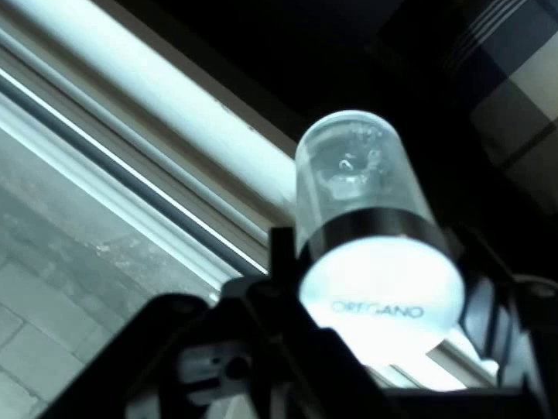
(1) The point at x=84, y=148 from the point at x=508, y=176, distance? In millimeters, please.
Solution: 480 mm.
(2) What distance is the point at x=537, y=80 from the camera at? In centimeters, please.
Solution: 65.5 cm.
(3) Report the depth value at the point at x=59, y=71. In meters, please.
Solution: 0.499 m.
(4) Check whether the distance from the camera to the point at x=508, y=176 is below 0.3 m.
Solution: No.
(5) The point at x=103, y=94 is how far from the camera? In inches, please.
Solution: 20.1 in.
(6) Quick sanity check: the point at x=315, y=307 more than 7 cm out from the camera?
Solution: Yes.
